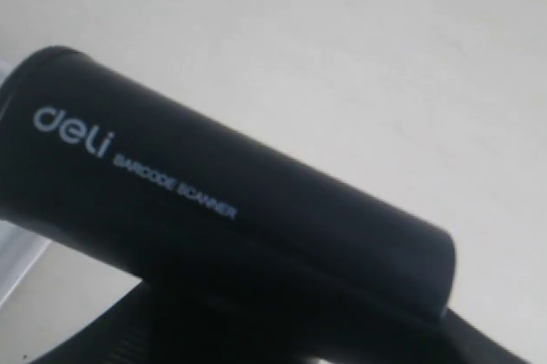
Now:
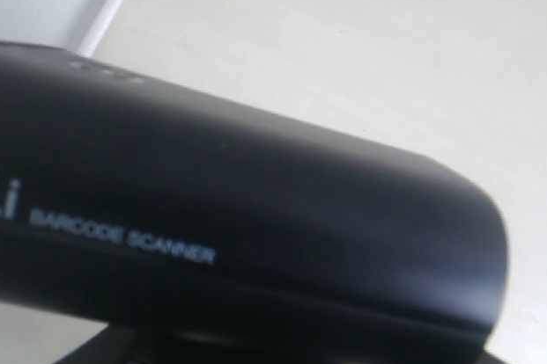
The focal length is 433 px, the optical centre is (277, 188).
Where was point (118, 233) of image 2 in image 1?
moved
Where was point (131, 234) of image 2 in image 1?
moved
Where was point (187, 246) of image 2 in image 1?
moved
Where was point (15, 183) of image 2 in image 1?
moved
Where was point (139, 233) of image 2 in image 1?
moved
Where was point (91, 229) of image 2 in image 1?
moved
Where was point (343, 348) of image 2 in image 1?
on the gripper
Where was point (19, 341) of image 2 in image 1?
out of view
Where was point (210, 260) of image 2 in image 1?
moved
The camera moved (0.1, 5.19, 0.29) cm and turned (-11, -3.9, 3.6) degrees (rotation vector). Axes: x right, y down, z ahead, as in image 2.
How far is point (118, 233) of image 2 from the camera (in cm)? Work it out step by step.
In image 1: it moved, so can't triangulate
Depth ≈ 5.8 cm
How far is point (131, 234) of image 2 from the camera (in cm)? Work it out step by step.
In image 1: it moved, so can't triangulate
Depth ≈ 5.9 cm
